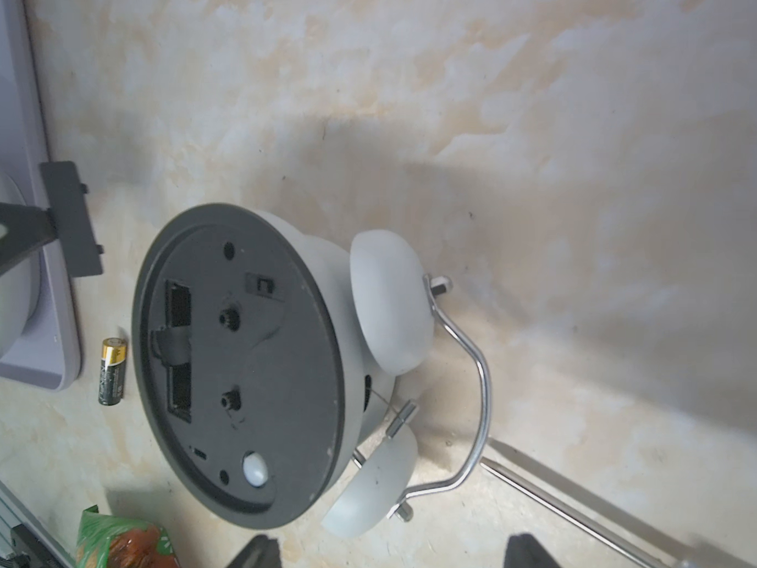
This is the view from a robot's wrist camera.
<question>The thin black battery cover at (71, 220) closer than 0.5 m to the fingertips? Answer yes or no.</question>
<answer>Yes</answer>
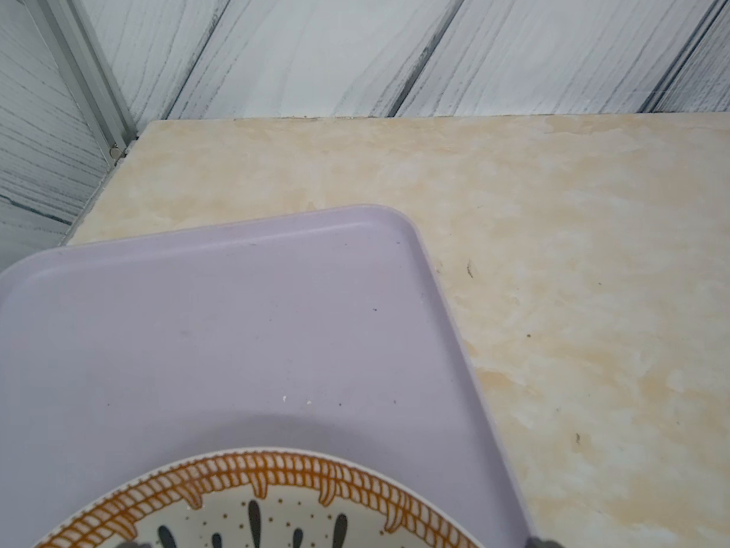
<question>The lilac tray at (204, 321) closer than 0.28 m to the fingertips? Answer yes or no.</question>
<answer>Yes</answer>
